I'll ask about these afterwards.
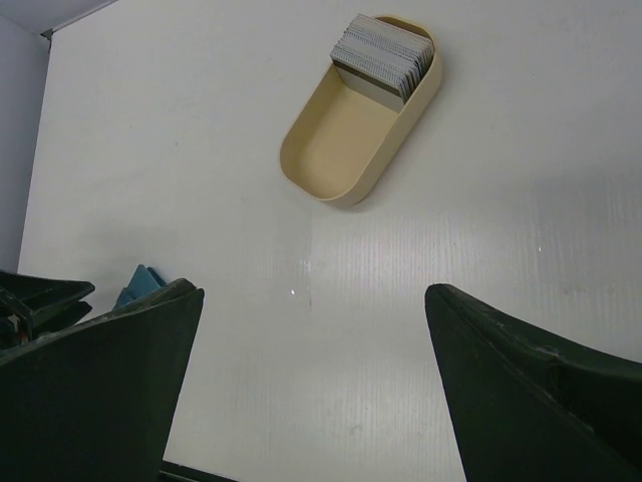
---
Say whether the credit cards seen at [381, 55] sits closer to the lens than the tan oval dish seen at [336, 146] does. yes
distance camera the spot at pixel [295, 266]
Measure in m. roughly 0.426 metres
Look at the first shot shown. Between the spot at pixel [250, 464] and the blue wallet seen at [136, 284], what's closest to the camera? the spot at pixel [250, 464]
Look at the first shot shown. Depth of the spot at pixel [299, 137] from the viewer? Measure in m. roughly 0.420 metres
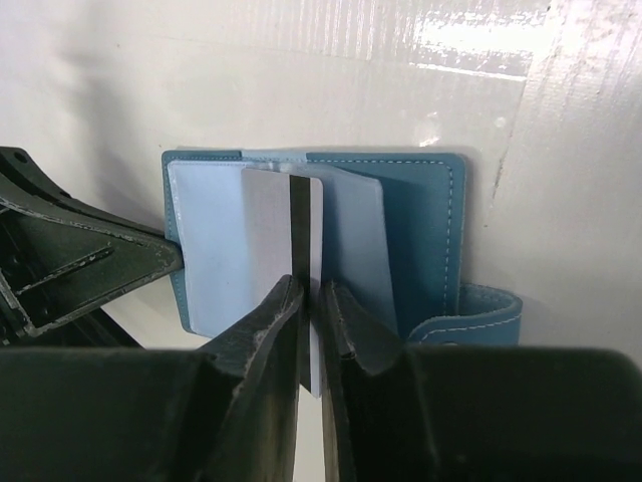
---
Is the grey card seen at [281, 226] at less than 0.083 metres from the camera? no
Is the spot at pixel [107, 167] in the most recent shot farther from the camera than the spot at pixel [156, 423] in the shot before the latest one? yes
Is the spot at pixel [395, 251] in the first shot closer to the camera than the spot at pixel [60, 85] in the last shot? no
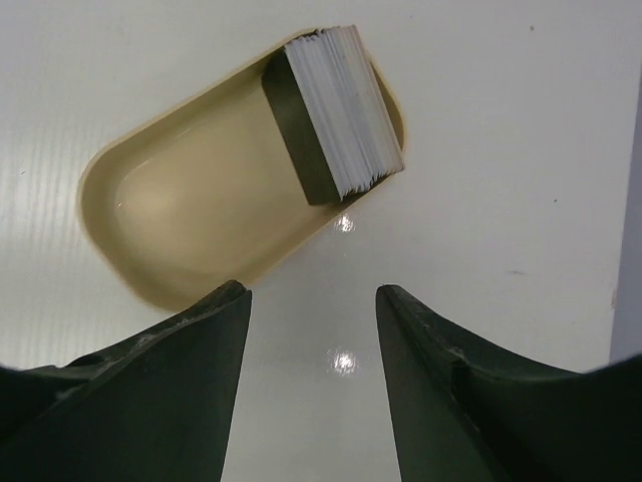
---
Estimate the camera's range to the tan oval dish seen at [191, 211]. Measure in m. roughly 0.248 metres
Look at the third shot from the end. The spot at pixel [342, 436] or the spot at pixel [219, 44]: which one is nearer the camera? the spot at pixel [342, 436]
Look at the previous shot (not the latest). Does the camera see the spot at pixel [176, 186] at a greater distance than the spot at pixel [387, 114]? yes
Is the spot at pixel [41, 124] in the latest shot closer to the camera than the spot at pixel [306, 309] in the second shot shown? no
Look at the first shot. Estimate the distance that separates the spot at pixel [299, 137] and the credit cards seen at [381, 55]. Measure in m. roughly 0.117 metres
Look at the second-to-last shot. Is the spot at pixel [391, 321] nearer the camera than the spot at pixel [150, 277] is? yes
